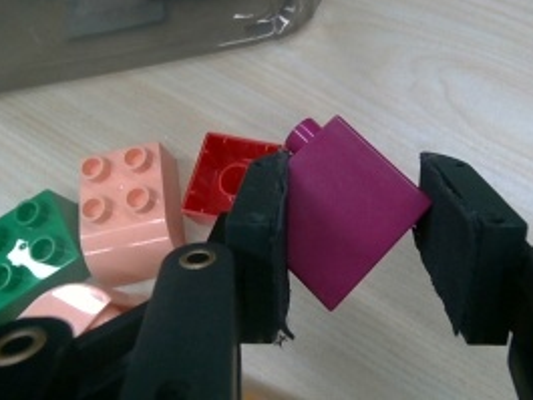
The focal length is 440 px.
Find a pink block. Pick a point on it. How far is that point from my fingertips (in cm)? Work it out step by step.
Where the fingertips would meet: pixel (351, 184), depth ≈ 11.2 cm
Pink block: pixel (131, 228), depth ≈ 15.5 cm
Forward = object depth - fingertip depth = 15.5 - 11.2 = 4.3 cm
Right of the fingertips ≈ -7.4 cm
Down from the fingertips ≈ 1.8 cm
Total distance = sqrt(forward^2 + right^2 + down^2) = sqrt(4.3^2 + (-7.4)^2 + 1.8^2) = 8.7 cm
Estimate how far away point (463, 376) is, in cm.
14.8
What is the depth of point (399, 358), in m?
0.151
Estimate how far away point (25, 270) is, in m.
0.150
